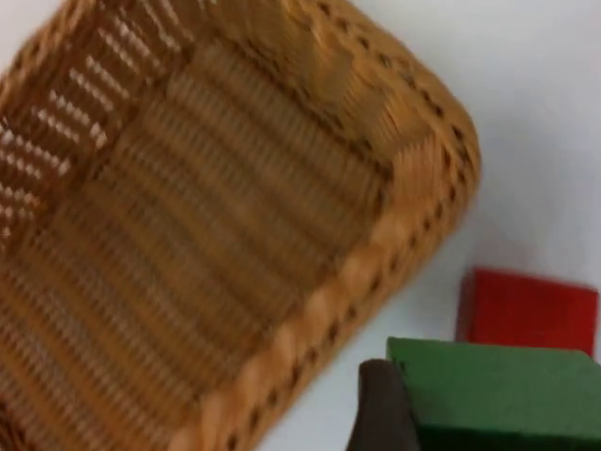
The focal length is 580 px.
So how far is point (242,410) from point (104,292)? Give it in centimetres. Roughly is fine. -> 11
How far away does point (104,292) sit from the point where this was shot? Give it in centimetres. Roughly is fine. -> 31
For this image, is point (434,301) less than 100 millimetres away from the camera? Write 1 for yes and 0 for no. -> 0
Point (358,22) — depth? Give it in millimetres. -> 250
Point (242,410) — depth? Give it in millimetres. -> 238
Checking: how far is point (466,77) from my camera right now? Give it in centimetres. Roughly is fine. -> 31
